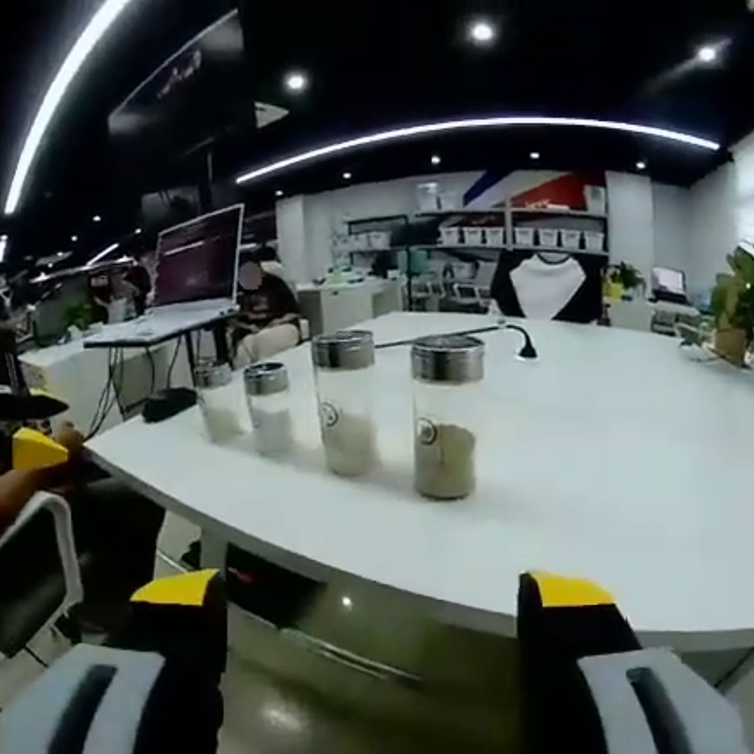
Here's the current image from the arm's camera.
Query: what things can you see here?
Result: there are four clear jars with metal lids on a white table, an open laptop, a seated person, a potted plant, chairs, shelves with white containers, and black and yellow gripper parts.
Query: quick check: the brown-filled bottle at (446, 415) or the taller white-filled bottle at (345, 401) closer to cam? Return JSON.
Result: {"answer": "brown-filled bottle"}
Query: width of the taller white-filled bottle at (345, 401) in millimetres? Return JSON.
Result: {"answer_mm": 47}
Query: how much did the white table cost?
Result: can't tell from the photo.
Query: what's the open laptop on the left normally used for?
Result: it's used for computing tasks like typing, browsing or running programs.
